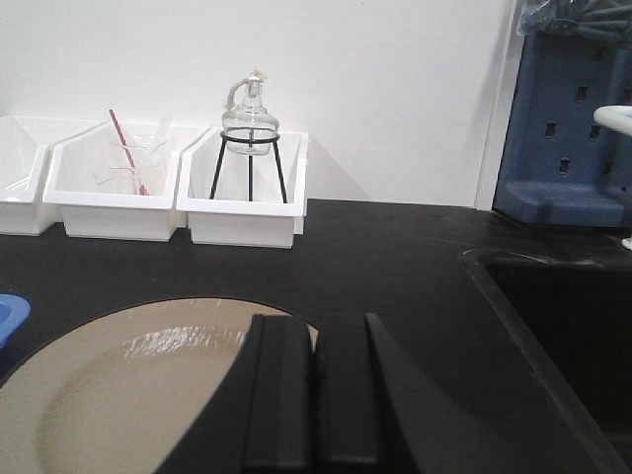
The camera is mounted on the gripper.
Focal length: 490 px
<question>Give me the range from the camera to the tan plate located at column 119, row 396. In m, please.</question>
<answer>The tan plate located at column 119, row 396 sits about 0.345 m away.</answer>
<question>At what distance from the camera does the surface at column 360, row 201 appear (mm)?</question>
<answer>I'd estimate 832 mm.</answer>
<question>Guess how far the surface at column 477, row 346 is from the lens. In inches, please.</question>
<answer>Roughly 18.3 in.</answer>
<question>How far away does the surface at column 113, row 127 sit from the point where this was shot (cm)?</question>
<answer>Close to 75.0 cm.</answer>
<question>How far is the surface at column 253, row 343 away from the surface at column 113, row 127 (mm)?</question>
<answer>About 733 mm apart.</answer>
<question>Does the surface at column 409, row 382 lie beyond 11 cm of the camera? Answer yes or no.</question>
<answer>No</answer>
